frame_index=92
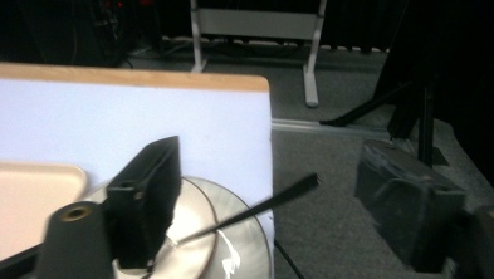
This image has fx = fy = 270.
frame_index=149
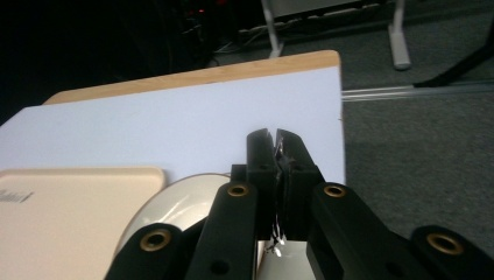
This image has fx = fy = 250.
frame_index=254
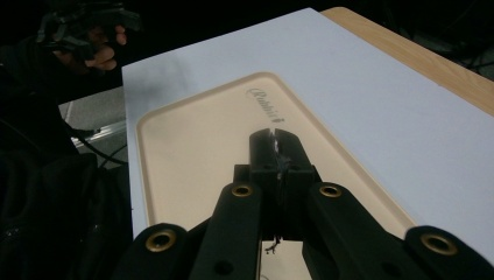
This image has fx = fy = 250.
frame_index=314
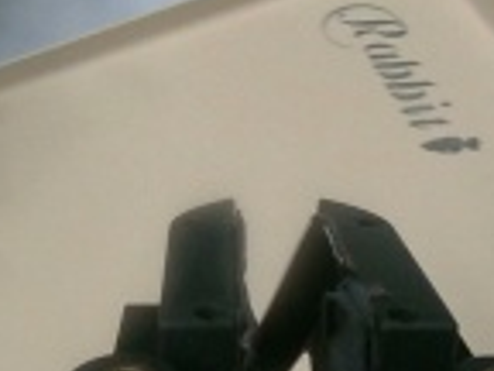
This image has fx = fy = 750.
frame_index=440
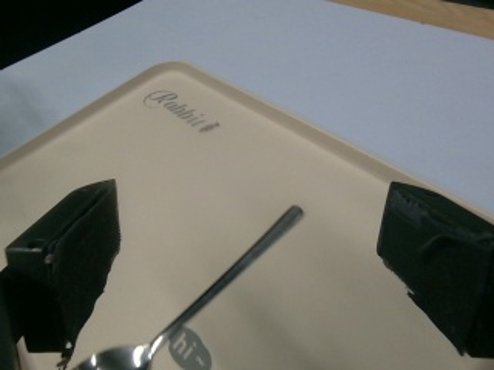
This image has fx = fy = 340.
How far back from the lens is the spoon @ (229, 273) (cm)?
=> 21.8cm.
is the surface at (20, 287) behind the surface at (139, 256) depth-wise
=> Nope.
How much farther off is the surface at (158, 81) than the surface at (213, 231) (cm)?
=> 13.6cm.
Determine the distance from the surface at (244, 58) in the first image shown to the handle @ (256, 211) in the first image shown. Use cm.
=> 199.7cm.
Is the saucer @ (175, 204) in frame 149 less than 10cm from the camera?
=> Nope.
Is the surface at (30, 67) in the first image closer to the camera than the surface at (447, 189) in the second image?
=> Yep.
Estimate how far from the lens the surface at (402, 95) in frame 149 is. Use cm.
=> 119.6cm.
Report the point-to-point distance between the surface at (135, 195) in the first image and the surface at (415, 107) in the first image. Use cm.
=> 146.4cm.
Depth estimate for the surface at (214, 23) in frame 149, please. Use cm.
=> 208.1cm.
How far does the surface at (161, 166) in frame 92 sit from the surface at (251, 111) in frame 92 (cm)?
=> 36.5cm.
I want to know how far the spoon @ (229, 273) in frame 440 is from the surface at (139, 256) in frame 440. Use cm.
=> 6.6cm.
